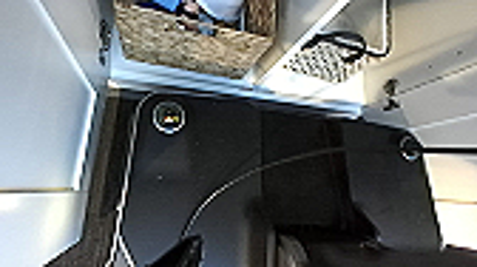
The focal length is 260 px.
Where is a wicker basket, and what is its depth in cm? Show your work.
Pixel: (222, 55)
Edges: (123, 39), (271, 39)
Size in the image = 271 − 123 = 148 px
True size ≈ 31.1 cm
Distance = focal length × true size / size in the image = 260 × 31.1 / 148 = 54.6 cm
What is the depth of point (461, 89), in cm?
58.5
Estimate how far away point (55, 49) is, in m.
0.327
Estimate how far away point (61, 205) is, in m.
0.395
